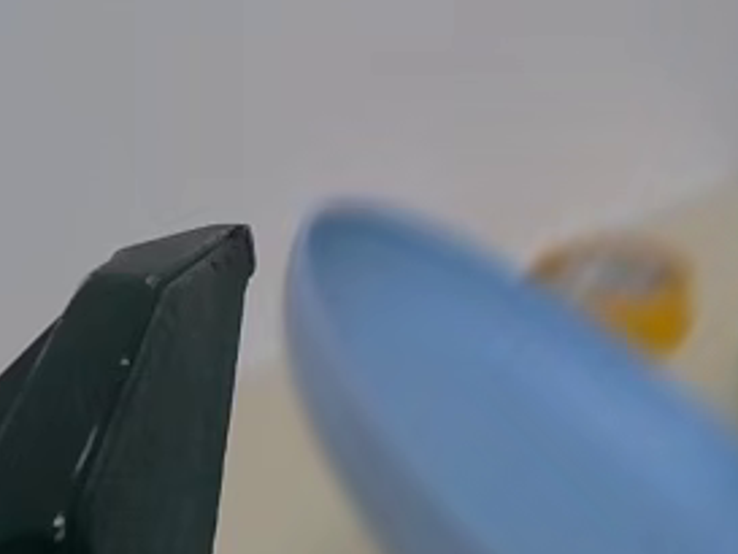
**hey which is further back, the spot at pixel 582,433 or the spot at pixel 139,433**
spot at pixel 582,433

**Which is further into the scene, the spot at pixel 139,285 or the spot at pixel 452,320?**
spot at pixel 452,320

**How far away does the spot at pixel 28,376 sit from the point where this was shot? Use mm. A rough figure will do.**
72

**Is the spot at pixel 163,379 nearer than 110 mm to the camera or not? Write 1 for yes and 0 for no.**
1

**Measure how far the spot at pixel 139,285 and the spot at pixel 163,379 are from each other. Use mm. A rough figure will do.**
7

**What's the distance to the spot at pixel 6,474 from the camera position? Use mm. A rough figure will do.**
66

